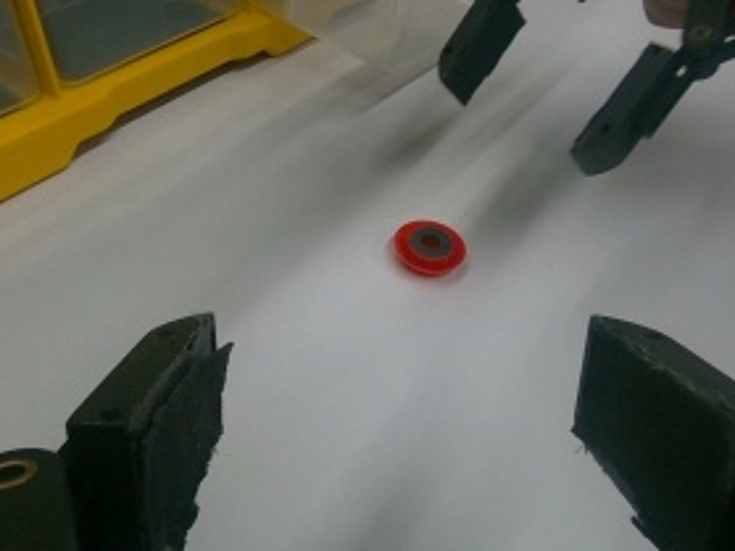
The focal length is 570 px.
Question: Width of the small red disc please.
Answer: Around 2.8 centimeters.

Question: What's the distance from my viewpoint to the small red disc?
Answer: Around 23.3 centimeters.

